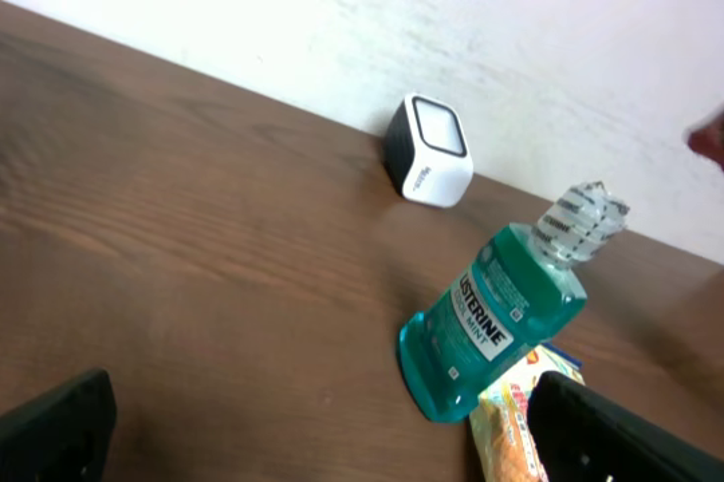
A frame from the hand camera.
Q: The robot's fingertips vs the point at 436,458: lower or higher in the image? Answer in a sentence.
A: The robot's fingertips are higher in the image.
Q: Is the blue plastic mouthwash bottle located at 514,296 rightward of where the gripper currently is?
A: Yep
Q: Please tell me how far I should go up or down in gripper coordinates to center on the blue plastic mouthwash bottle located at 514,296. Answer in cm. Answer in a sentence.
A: The TCP, moving up or down in the gripper's own frame to center on the blue plastic mouthwash bottle located at 514,296, needs to go 6.2 cm down.
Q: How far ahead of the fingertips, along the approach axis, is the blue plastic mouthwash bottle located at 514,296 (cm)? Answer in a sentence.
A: Measured along the approach axis, the fingertips are short of the blue plastic mouthwash bottle located at 514,296 by 13.4 cm.
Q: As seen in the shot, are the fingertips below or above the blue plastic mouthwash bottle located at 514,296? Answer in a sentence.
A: In the shot, the fingertips are below the blue plastic mouthwash bottle located at 514,296.
